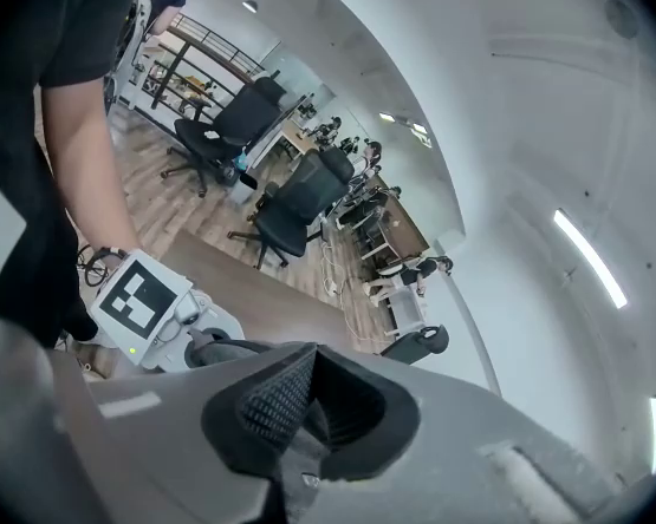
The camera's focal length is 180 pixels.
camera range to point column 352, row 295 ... 280.6 centimetres
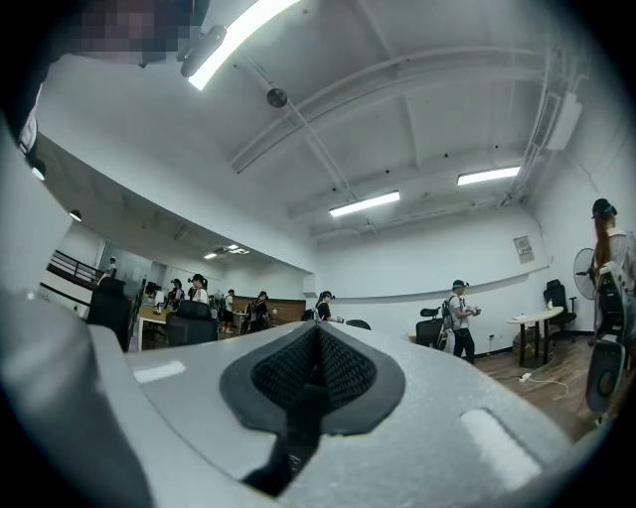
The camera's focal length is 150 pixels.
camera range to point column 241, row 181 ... 241.1 centimetres
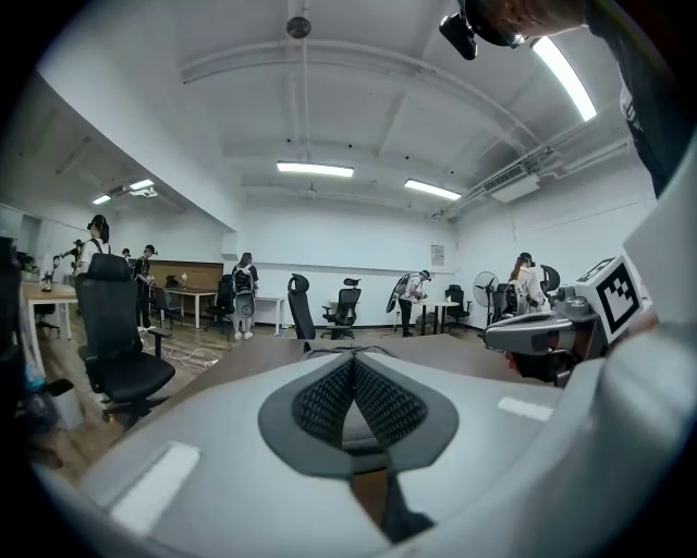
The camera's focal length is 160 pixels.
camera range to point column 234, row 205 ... 285.7 centimetres
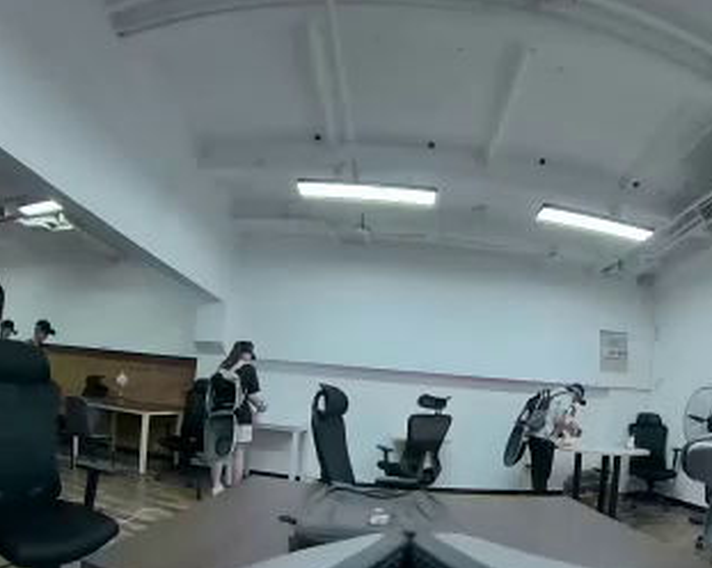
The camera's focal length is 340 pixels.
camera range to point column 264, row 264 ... 438.3 centimetres
